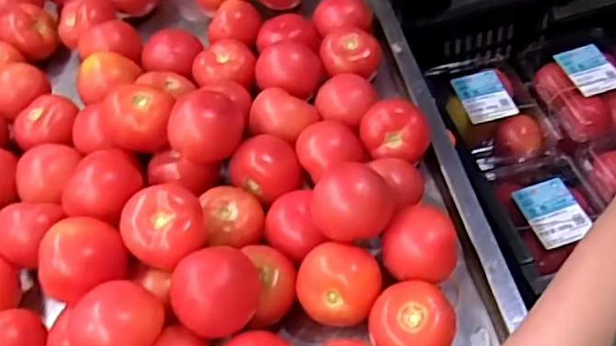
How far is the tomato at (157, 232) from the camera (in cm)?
51.4
